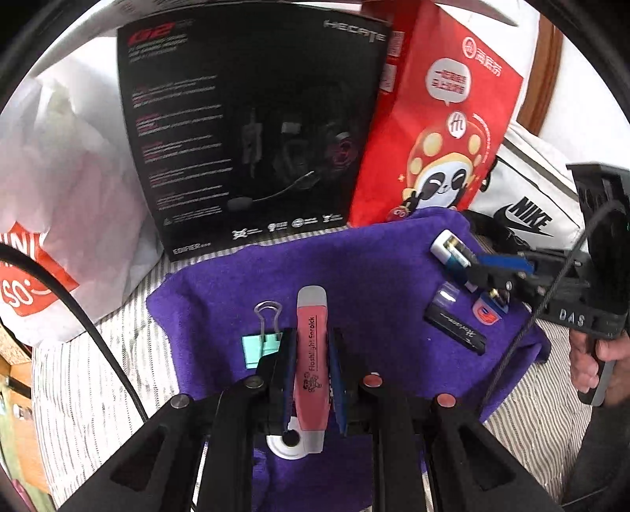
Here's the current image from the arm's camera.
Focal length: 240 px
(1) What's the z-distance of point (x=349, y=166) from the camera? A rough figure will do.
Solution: 22 centimeters.
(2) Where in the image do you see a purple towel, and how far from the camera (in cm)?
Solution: (x=374, y=276), 24 centimeters
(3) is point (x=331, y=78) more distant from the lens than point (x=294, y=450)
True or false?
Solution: true
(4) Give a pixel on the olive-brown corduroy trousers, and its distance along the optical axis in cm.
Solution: I don't see the olive-brown corduroy trousers anywhere in the frame.
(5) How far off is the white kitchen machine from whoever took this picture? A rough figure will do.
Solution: I'd need a view that shows the white kitchen machine, and this one doesn't.
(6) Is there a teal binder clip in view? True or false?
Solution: true
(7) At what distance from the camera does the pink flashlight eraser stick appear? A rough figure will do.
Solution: The pink flashlight eraser stick sits about 11 centimeters away.
